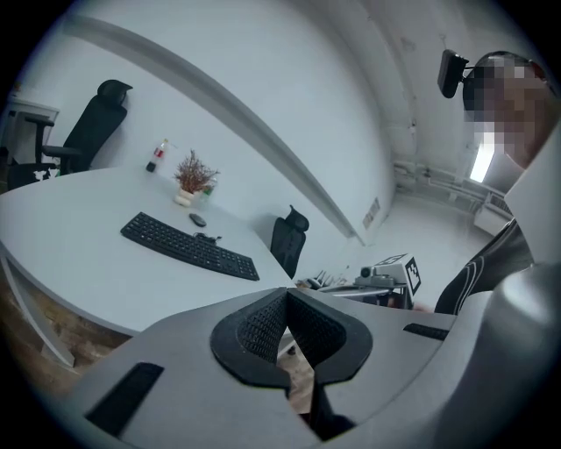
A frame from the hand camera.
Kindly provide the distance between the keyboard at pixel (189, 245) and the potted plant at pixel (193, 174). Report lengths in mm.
Roughly 400 mm in a straight line.

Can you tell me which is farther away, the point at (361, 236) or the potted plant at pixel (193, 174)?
The point at (361, 236) is the more distant one.

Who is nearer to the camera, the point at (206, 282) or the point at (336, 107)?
The point at (206, 282), it seems.

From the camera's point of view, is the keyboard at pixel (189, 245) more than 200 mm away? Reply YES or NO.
YES.

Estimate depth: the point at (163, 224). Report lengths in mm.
Somewhere near 332 mm.

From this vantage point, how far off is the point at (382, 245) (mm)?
2369 mm, roughly.

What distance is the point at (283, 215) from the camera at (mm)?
Close to 1386 mm.

